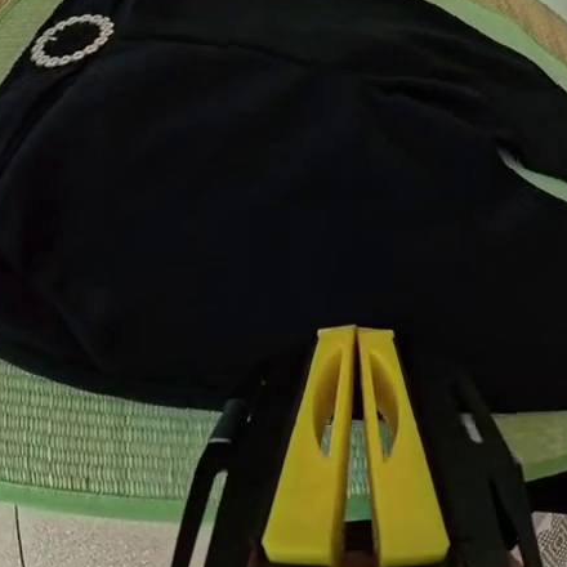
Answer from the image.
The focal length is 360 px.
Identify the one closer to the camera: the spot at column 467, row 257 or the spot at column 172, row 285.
spot at column 172, row 285
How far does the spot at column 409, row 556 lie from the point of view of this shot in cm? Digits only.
5.1
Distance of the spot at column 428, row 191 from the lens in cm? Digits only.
30.7
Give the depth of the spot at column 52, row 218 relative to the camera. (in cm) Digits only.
22.9
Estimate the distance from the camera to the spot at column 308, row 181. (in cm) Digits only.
27.8
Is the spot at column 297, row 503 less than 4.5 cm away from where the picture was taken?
No.
